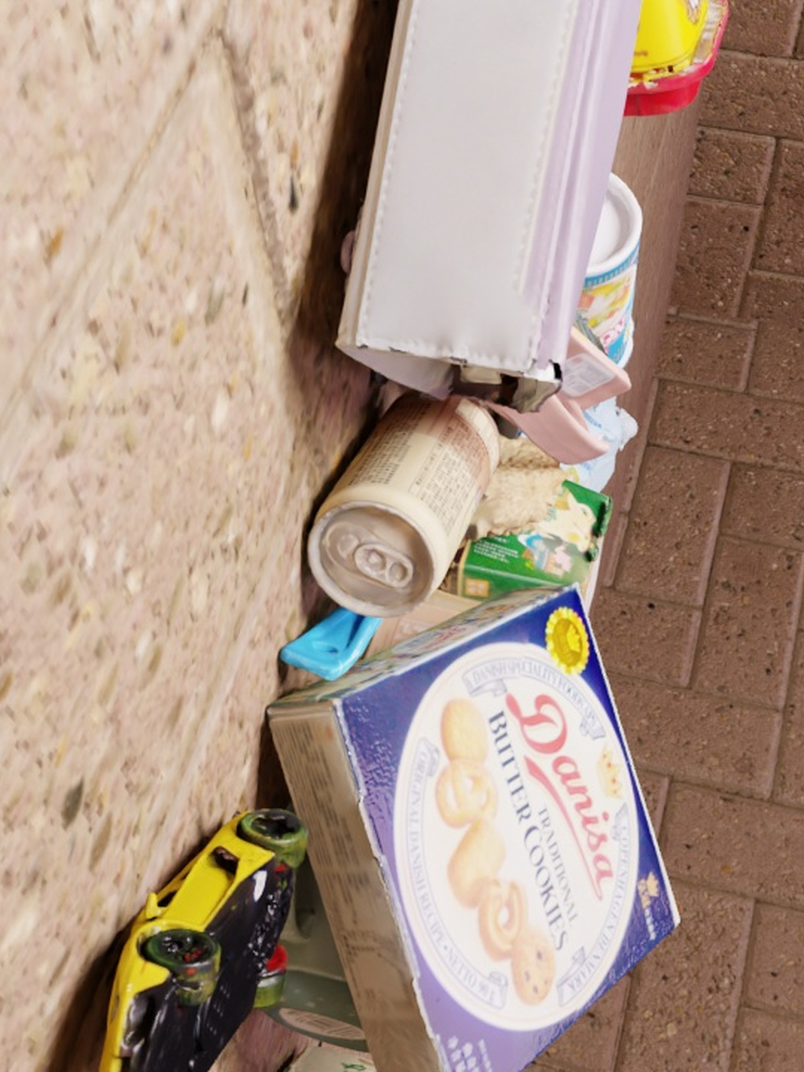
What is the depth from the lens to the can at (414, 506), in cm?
59.4
